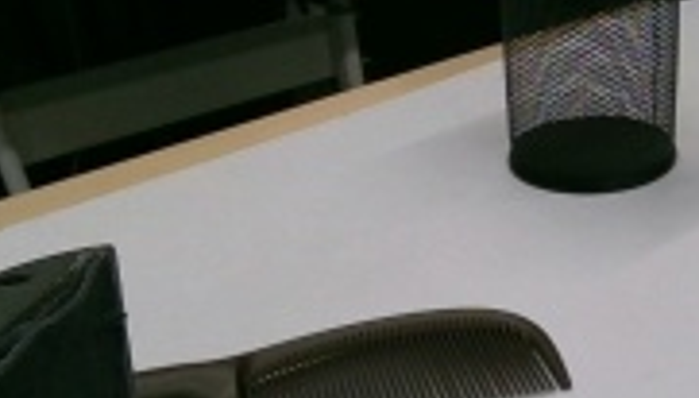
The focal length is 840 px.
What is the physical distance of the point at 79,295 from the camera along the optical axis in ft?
0.279

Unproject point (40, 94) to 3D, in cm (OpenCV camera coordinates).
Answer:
(-58.5, -19.5, 175.5)

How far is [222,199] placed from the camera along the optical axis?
43.8 cm

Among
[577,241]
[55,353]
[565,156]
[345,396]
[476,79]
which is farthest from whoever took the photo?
[476,79]

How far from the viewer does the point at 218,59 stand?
1.908 meters

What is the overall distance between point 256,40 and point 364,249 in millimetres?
1633

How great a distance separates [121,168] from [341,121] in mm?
147

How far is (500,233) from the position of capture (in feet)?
1.185

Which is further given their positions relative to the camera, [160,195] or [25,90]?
[25,90]

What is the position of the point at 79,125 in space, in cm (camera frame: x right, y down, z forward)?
(-53.1, -14.1, 180.5)

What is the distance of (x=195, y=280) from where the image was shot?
1.202ft

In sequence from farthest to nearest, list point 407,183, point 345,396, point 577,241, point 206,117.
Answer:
point 206,117, point 407,183, point 577,241, point 345,396

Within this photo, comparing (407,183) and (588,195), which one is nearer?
(588,195)

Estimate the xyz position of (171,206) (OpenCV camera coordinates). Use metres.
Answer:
(-0.087, 0.005, 0.440)

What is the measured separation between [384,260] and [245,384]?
9.8cm

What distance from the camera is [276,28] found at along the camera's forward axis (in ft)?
6.426

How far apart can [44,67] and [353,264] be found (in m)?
1.643

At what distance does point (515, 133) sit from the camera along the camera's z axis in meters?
0.403

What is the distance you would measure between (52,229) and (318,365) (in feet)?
0.682

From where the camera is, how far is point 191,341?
323 mm

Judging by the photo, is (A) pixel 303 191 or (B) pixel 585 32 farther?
(A) pixel 303 191

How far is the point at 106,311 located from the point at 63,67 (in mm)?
1938

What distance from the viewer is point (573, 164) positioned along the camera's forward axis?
0.379 metres
